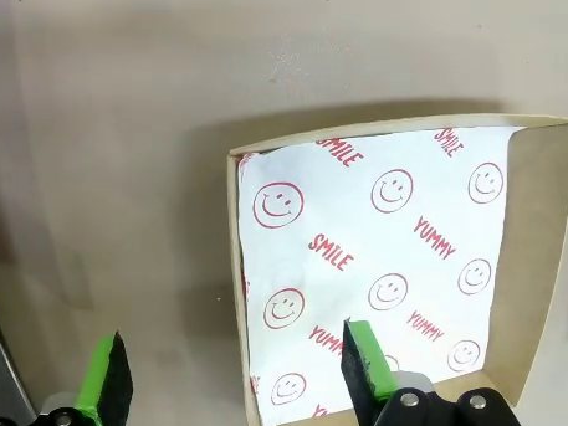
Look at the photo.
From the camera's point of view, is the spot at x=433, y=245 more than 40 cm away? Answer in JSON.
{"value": false}

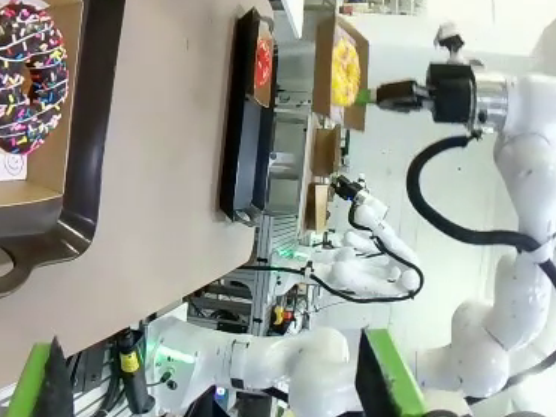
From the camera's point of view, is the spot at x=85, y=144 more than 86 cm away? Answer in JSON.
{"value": false}

